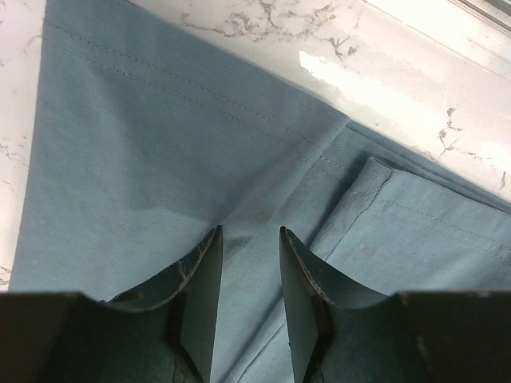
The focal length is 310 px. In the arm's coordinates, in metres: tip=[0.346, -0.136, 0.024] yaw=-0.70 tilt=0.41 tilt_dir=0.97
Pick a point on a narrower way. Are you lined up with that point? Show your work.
Narrower way: pixel (250, 233)
Going straight down, the gripper lands at: (250, 224)
Offset right in the picture: about 0.000 m
Offset up in the picture: about -0.006 m
Picture right, in the arm's axes = (cos(yaw), sin(yaw)) = (cos(-0.70), sin(-0.70)) = (0.765, -0.644)
Picture up, in the arm's axes = (-sin(yaw), cos(yaw)) = (0.644, 0.765)
Move = offset right * picture right + offset up * picture up = 0.000 * (0.765, -0.644) + (-0.006) * (0.644, 0.765) = (-0.004, -0.005) m
Target = tip + move = (0.346, -0.136) + (-0.004, -0.005) = (0.342, -0.141) m
Distance to move = sqrt((-0.004)^2 + (-0.005)^2) = 0.006 m
Lined up (within 0.02 m)? 0.006 < 0.02, so yes
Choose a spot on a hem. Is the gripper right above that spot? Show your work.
Hem: pixel (200, 104)
Going straight down, the gripper lands at: (250, 224)
Offset right in the picture: about -0.021 m
Offset up in the picture: about 0.059 m
Picture right, in the arm's axes = (cos(yaw), sin(yaw)) = (cos(-0.70), sin(-0.70)) = (0.765, -0.644)
Picture up, in the arm's axes = (-sin(yaw), cos(yaw)) = (0.644, 0.765)
Move = offset right * picture right + offset up * picture up = -0.021 * (0.765, -0.644) + 0.059 * (0.644, 0.765) = (0.022, 0.059) m
Target = tip + move = (0.346, -0.136) + (0.022, 0.059) = (0.368, -0.077) m
Distance to move = sqrt(0.022^2 + 0.059^2) = 0.063 m
Lined up (within 0.02 m)? 0.063 >= 0.02, so no
